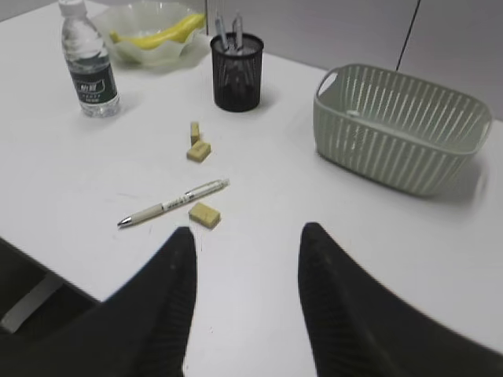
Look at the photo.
**Question:** Along the direction of approach, how far does the eraser lie ahead of the tips? Report lengths in cm.
**Answer:** 29.0

**Question:** Hey, is the pen within 20 cm of your fingertips right now? (yes/no)
**Answer:** no

**Question:** Left of the end effector or right of it, where's the eraser?
**Answer:** left

